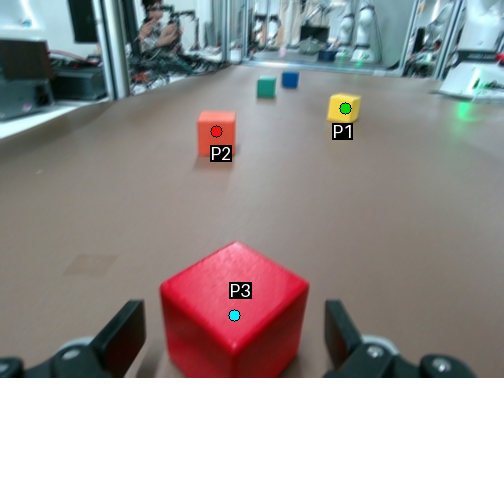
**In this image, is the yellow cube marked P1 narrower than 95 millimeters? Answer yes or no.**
Yes

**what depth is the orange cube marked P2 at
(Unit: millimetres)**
Roughly 401 millimeters

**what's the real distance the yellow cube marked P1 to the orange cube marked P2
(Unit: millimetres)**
Roughly 326 millimeters

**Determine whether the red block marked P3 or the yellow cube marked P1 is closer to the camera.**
The red block

